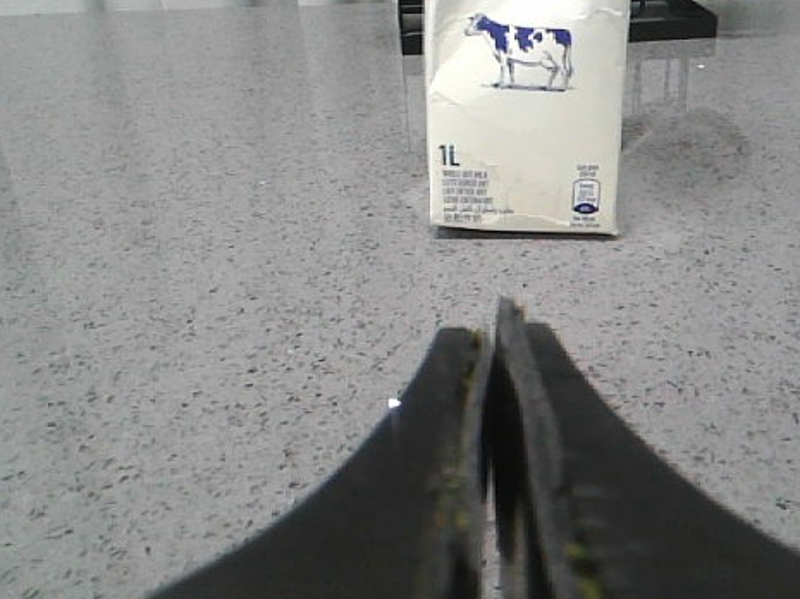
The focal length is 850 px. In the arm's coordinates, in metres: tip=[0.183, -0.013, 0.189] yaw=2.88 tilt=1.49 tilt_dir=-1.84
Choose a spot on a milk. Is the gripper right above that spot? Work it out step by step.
Milk: pixel (530, 24)
Spot straight below the gripper: below the image
Offset right in the image ~ 0.018 m
Offset up in the image ~ 0.200 m
Image right, in the arm's axes = (cos(yaw), sin(yaw)) = (cos(2.88), sin(2.88)) = (-0.966, 0.259)
Image up, in the arm's axes = (-sin(yaw), cos(yaw)) = (-0.259, -0.966)
Move = offset right * image right + offset up * image up = 0.018 * (-0.966, 0.259) + 0.200 * (-0.259, -0.966) = (-0.069, -0.189) m
New position = tip + move = (0.183, -0.013) + (-0.069, -0.189) = (0.114, -0.202) m
Distance to move = sqrt((-0.069)**2 + (-0.189)**2) = 0.201 m
Lined up (within 0.02 m)? 0.201 >= 0.02, so no
